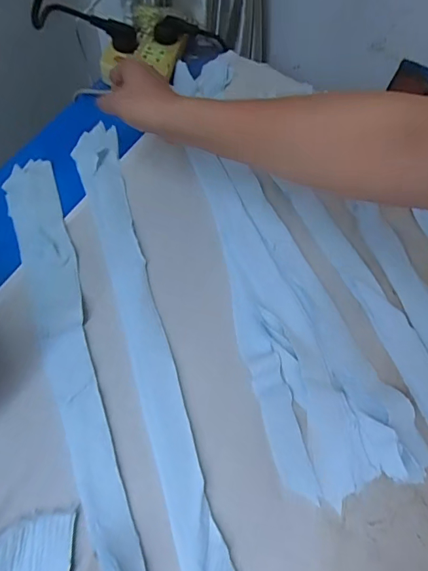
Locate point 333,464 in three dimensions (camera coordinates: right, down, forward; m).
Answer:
(0.117, 0.175, 0.410)

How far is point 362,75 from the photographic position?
85.9 cm

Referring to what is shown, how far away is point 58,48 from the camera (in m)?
0.739

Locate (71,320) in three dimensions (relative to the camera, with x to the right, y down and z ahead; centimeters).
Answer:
(-15.4, 3.8, 45.2)

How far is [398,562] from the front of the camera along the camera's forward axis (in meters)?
0.380

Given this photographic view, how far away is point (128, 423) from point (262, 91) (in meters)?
0.584

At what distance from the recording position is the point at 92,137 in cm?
58.7

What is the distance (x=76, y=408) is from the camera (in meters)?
0.420

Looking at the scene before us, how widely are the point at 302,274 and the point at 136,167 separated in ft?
0.889

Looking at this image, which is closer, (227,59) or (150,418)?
(150,418)

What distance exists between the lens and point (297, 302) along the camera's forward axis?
480 millimetres

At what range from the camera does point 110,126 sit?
0.608 metres

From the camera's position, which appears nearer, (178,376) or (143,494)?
(143,494)

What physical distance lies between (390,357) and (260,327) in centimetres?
14.7

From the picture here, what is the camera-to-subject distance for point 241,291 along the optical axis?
18.95 inches

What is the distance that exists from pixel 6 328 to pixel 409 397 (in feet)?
1.422

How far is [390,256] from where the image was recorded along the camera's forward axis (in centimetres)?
51.7

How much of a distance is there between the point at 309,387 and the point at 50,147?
0.465m

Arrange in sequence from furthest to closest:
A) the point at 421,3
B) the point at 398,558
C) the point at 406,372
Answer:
1. the point at 421,3
2. the point at 406,372
3. the point at 398,558

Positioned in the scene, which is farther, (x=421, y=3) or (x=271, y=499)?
(x=421, y=3)

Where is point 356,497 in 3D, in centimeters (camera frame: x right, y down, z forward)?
(13.7, 20.3, 40.1)

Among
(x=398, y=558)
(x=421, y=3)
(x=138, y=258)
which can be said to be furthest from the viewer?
(x=421, y=3)

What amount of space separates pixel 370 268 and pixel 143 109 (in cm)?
31.9
